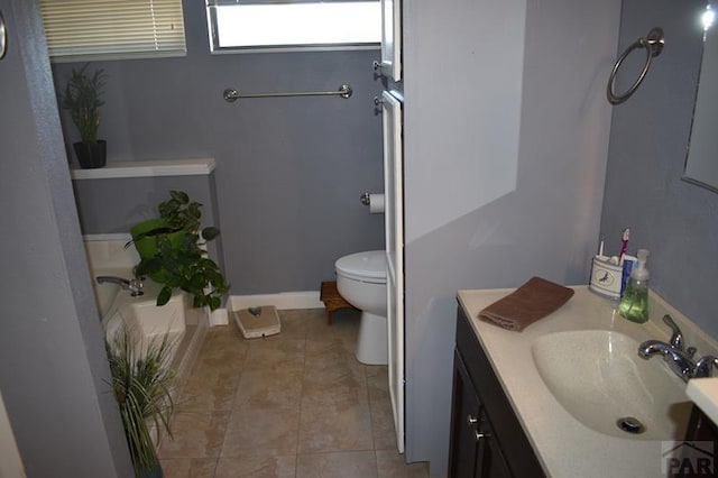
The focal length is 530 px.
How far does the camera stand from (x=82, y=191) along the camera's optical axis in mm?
2789

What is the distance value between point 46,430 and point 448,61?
153 cm

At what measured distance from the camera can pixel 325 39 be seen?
108 inches

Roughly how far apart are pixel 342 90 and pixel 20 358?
195 cm

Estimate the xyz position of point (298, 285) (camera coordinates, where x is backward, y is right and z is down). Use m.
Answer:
(-3.21, -0.37, 0.28)

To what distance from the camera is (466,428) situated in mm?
1530

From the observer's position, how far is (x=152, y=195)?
2.81 meters

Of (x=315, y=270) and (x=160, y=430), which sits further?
(x=315, y=270)

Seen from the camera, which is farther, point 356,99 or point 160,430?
point 356,99

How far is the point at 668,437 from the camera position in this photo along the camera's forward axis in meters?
1.01

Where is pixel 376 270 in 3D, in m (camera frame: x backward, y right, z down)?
(-2.48, 0.08, 0.15)

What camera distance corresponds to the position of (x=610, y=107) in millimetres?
1503

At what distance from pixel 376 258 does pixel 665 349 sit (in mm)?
1652

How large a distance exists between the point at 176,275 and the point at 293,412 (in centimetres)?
85

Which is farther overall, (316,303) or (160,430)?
(316,303)

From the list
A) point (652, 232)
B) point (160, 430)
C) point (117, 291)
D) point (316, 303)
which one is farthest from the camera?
point (316, 303)

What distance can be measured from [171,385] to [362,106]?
1.69 meters

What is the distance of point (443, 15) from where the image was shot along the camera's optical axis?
1403 millimetres

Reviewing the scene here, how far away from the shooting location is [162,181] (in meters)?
2.79

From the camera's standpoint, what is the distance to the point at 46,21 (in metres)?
2.70

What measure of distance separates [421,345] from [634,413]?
72 cm

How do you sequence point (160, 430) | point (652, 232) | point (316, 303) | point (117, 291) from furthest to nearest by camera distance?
point (316, 303), point (117, 291), point (160, 430), point (652, 232)

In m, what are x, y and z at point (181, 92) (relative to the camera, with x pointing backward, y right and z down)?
(-2.80, -0.94, -0.78)
